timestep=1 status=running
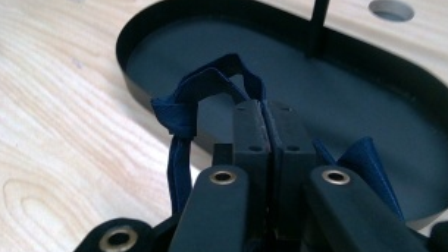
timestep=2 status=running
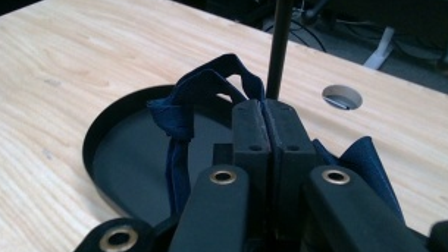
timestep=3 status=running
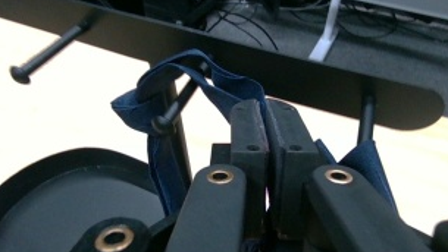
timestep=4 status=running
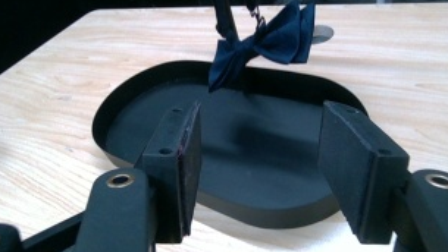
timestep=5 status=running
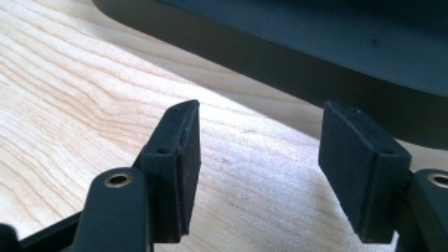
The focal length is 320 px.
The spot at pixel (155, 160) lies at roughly 0.07m from the camera.
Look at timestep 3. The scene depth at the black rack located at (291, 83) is 0.13m.
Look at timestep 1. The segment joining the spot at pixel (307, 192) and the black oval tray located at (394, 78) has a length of 0.23m.
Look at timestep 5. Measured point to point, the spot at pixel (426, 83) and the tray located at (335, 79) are 0.05m apart.
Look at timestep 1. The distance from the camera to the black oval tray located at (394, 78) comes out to 0.26m.
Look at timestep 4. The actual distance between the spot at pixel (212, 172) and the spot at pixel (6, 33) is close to 0.88m.
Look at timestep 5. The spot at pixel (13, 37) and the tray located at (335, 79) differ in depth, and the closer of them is the tray located at (335, 79).
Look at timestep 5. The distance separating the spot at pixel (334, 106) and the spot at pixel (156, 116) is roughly 0.08m.
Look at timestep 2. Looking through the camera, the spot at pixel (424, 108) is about 0.38m away.
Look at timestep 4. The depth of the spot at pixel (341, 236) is 0.23m.
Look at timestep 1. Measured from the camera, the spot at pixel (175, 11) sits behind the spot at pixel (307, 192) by 0.26m.
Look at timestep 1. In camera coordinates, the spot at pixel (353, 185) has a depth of 0.07m.
